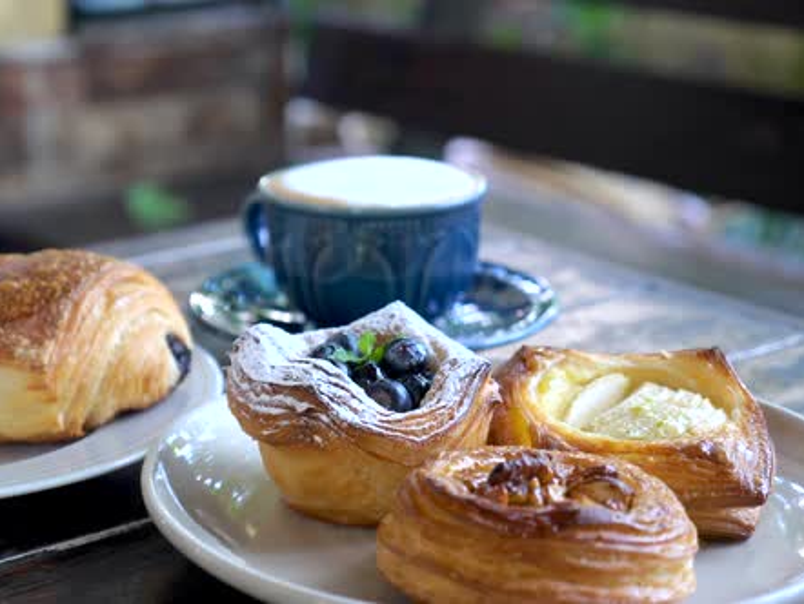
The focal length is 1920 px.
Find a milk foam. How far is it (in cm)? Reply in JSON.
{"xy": [373, 182], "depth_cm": 79.9}
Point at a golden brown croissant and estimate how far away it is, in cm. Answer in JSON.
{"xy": [50, 348], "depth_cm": 67.9}
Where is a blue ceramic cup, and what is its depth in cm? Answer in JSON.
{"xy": [368, 233], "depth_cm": 77.7}
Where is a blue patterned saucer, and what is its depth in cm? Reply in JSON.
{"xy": [462, 321], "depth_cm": 80.4}
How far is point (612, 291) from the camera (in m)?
0.876
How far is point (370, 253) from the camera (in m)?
0.780
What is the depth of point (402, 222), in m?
0.774
